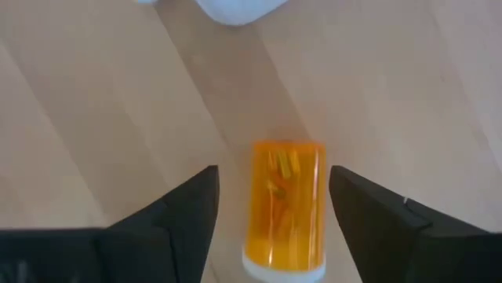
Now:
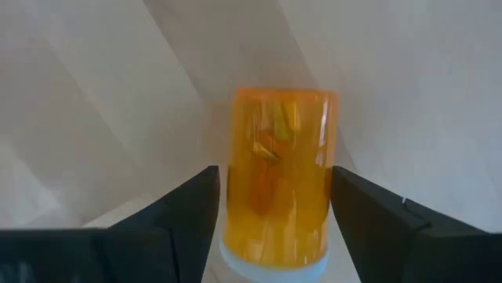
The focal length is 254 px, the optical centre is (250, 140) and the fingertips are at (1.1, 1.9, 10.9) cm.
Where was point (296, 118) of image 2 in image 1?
[297, 162]
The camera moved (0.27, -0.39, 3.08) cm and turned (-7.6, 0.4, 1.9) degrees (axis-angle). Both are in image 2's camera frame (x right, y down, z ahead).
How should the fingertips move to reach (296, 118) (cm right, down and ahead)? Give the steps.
In image 1: (297, 162)
Lens distortion: small
With the camera's turn undone = (297, 162) rotated by (7.6, -0.4, -1.9) degrees = (295, 127)
Disparity in y = 127 - 118 = 9 px, too small to triangulate
Estimated depth ≈ 9.1 cm
Right of the camera = (x - centre x) * depth / focal length = (296 - 250) * 9.1 / 254 = 1.6 cm
Down from the camera = (y - centre y) * depth / focal length = (118 - 140) * 9.1 / 254 = -0.8 cm
Offset = (right, down, depth) - fingertips = (1.6, -0.8, 9.1) - (1.1, 1.9, 10.9) = (0.5, -2.7, -1.8) cm
If I closed now, would that point be between the fingertips? no
